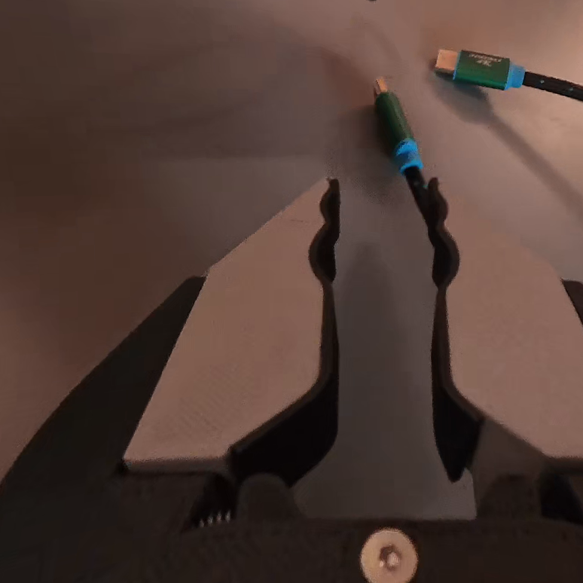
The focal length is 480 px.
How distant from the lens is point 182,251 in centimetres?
17.1

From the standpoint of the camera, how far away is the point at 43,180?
0.171 metres

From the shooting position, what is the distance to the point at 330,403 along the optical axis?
0.077 meters

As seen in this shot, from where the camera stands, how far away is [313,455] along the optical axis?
0.079 m

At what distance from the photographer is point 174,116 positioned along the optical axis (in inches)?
7.28

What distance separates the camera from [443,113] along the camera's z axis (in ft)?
0.678
